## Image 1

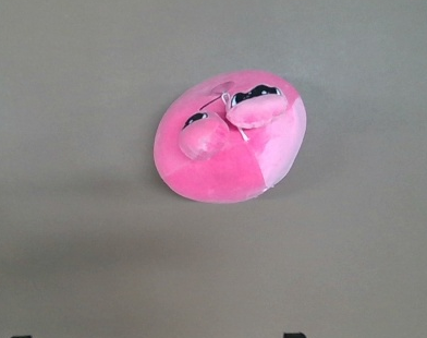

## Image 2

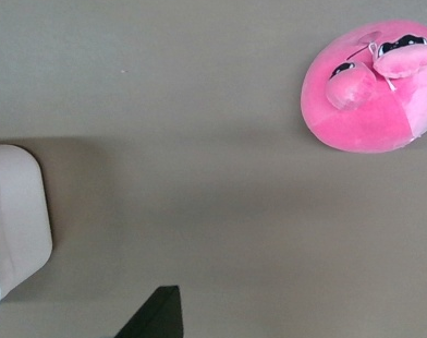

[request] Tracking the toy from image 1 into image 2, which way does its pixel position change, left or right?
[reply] right
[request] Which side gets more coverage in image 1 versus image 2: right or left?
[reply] right
